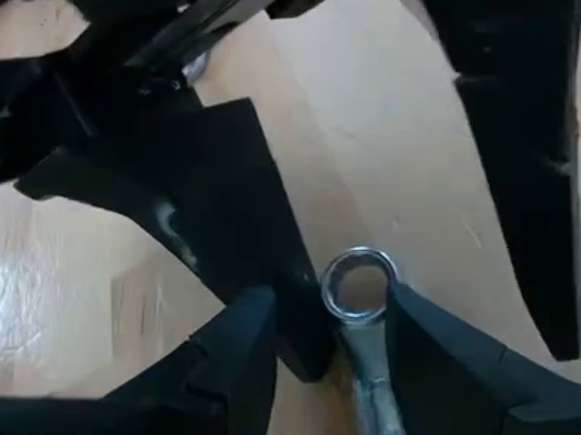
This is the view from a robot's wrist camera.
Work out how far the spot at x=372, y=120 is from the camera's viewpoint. 4.3 in from the camera.
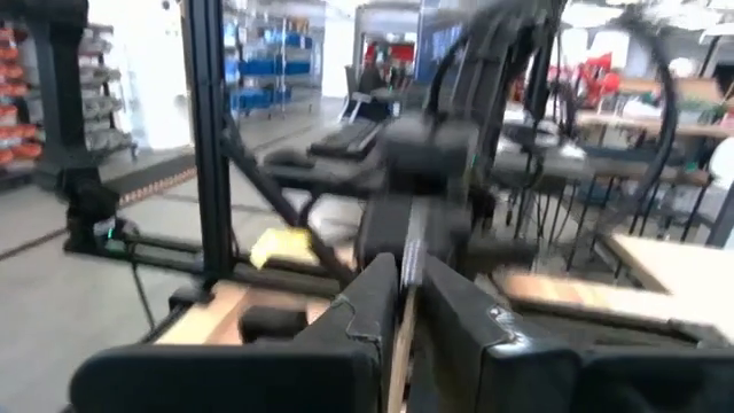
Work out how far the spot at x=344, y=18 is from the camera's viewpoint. 170.1 in from the camera.
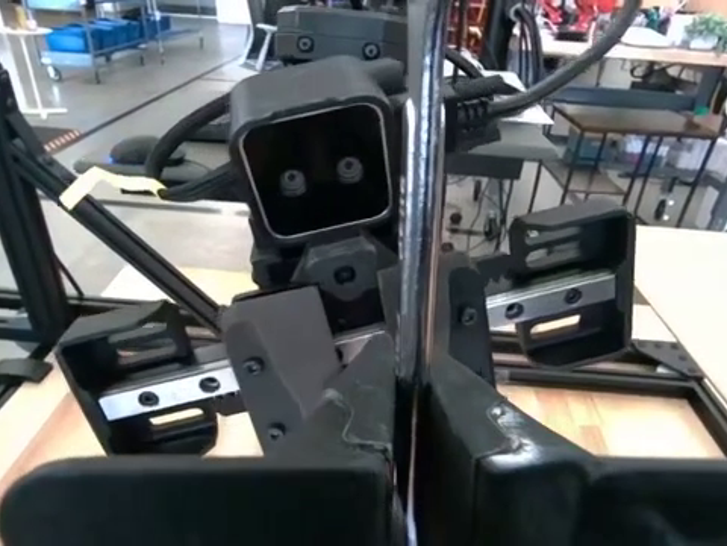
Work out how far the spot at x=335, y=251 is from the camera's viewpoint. 6.1 in from the camera.
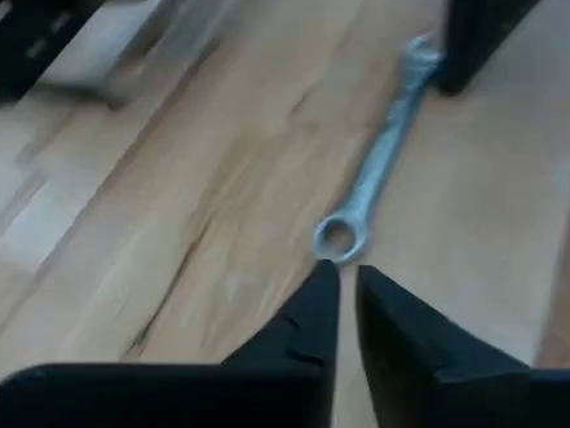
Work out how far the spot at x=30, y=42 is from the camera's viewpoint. 11.0 in from the camera.
